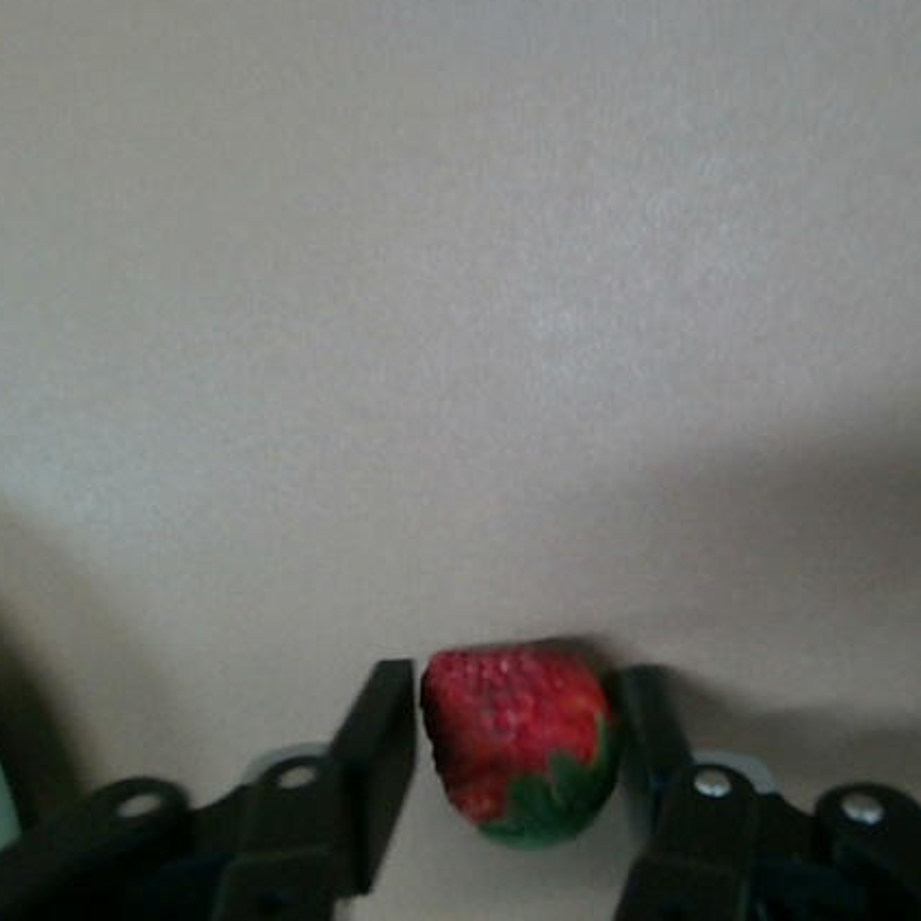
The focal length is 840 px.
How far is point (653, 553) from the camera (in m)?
0.152
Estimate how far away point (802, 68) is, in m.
0.141
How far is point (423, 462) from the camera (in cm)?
16.6
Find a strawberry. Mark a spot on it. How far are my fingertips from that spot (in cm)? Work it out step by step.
Where the fingertips would meet: pixel (526, 709), depth ~ 16.4 cm
Strawberry: pixel (516, 757), depth ~ 13.4 cm
Ahead = object depth - fingertip depth = 13.4 - 16.4 = -3.0 cm
Right of the fingertips ~ 0.0 cm
Down from the fingertips ~ -0.3 cm
Distance = sqrt(ahead**2 + right**2 + down**2) = sqrt((-3.0)**2 + 0.0**2 + (-0.3)**2) = 3.0 cm
